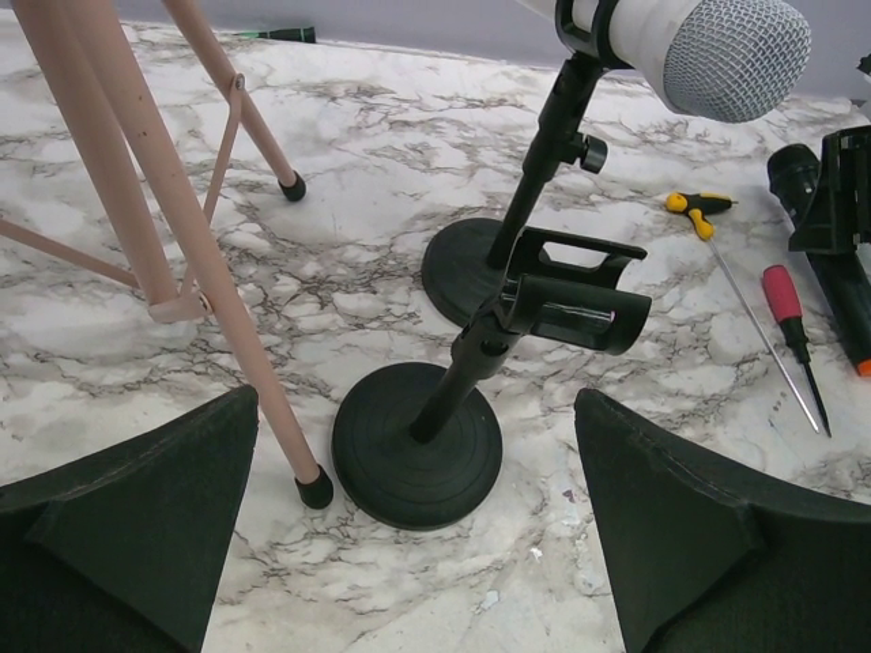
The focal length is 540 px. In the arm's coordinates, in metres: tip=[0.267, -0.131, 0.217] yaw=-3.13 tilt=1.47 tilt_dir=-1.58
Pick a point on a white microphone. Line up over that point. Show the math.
White microphone: at (721, 60)
Going straight down, the gripper lands at: (357, 553)
Gap right in the picture ≈ 0.097 m
Gap up in the picture ≈ 0.118 m
Picture right, in the arm's axes = (cos(yaw), sin(yaw)) = (cos(-3.13), sin(-3.13)) = (-1.000, -0.012)
Picture up, in the arm's axes = (-sin(yaw), cos(yaw)) = (0.012, -1.000)
Move = gap right * picture right + gap up * picture up = 0.097 * (-1.000, -0.012) + 0.118 * (0.012, -1.000) = (-0.096, -0.119) m
Goal = tip + move = (0.267, -0.131) + (-0.096, -0.119) = (0.171, -0.250) m
Distance to move = sqrt((-0.096)^2 + (-0.119)^2) = 0.153 m
Already lined up (within 0.02 m)? 0.153 >= 0.02, so no
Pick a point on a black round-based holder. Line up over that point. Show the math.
Black round-based holder: at (415, 431)
Going straight down, the gripper lands at: (357, 553)
Gap right in the picture ≈ 0.028 m
Gap up in the picture ≈ 0.067 m
Picture right, in the arm's axes = (cos(yaw), sin(yaw)) = (cos(-3.13), sin(-3.13)) = (-1.000, -0.012)
Picture up, in the arm's axes = (-sin(yaw), cos(yaw)) = (0.012, -1.000)
Move = gap right * picture right + gap up * picture up = 0.028 * (-1.000, -0.012) + 0.067 * (0.012, -1.000) = (-0.027, -0.067) m
Goal = tip + move = (0.267, -0.131) + (-0.027, -0.067) = (0.240, -0.198) m
Distance to move = sqrt((-0.027)^2 + (-0.067)^2) = 0.072 m
Already lined up (within 0.02 m)? 0.072 >= 0.02, so no
